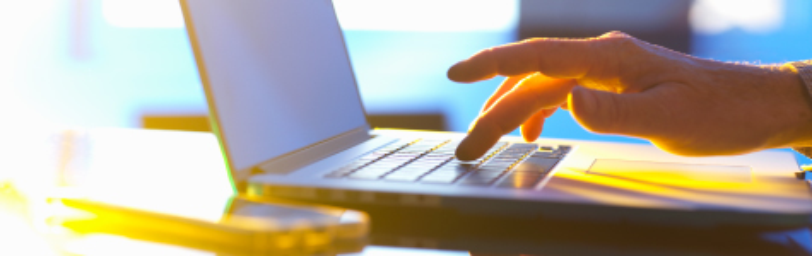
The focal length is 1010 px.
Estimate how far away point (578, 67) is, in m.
0.658
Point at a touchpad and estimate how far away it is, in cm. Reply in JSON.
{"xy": [670, 171], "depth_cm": 62.8}
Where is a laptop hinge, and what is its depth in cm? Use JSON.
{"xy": [313, 152], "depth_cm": 66.8}
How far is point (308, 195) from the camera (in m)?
0.540
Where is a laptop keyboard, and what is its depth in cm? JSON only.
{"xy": [453, 169], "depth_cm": 59.9}
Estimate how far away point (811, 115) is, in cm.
66.7
